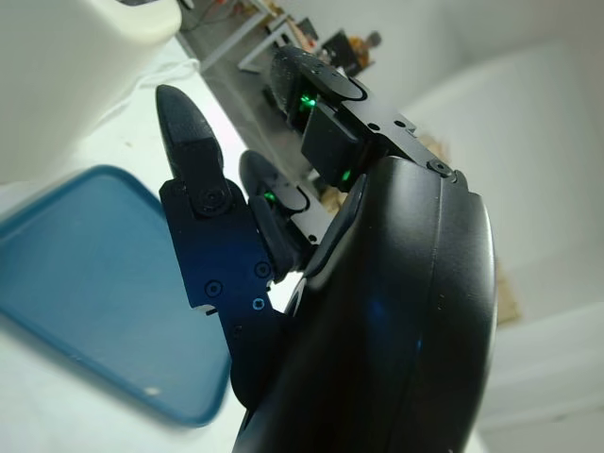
- tray position in the image: (85, 282)
